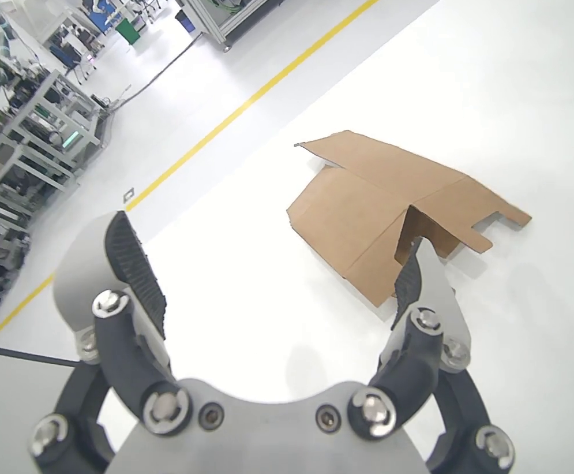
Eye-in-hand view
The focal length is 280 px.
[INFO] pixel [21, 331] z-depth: 213 cm
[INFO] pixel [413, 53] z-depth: 37 cm
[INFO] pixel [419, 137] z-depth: 31 cm
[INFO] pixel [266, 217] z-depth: 36 cm
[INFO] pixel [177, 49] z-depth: 340 cm
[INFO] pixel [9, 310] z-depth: 243 cm
